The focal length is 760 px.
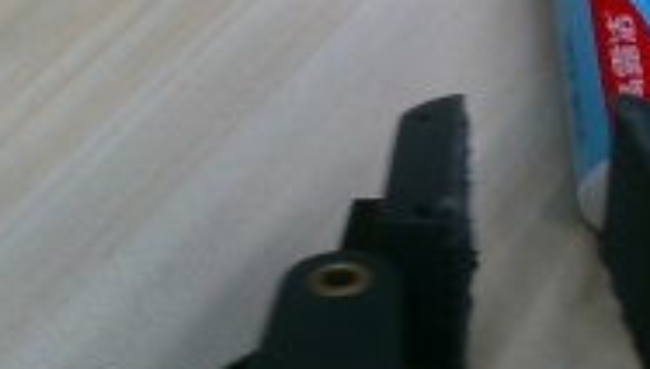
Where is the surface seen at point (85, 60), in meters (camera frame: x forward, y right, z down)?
(0.159, -0.046, -0.025)

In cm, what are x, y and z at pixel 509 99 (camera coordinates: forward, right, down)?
(15.1, 3.8, -1.7)

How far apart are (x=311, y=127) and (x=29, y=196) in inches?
2.01

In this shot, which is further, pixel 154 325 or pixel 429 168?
pixel 154 325

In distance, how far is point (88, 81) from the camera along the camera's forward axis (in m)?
0.157

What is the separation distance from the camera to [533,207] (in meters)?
0.141

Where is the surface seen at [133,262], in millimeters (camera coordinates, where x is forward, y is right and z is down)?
(142, -32, 13)

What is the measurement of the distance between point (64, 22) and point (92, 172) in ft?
0.114

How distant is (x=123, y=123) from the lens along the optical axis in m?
0.153

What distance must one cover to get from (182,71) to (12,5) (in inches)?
1.50

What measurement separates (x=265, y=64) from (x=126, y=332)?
0.056 m

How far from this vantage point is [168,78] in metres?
0.156

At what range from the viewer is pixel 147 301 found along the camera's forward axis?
139 millimetres

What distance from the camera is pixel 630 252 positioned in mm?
85

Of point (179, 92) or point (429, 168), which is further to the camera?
point (179, 92)

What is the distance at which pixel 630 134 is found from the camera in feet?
0.282

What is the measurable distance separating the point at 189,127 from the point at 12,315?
0.043m

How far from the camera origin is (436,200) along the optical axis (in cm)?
7.8

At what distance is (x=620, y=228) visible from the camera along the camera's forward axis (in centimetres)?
8.9

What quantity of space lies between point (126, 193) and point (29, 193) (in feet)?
0.055

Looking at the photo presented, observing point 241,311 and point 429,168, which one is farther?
point 241,311
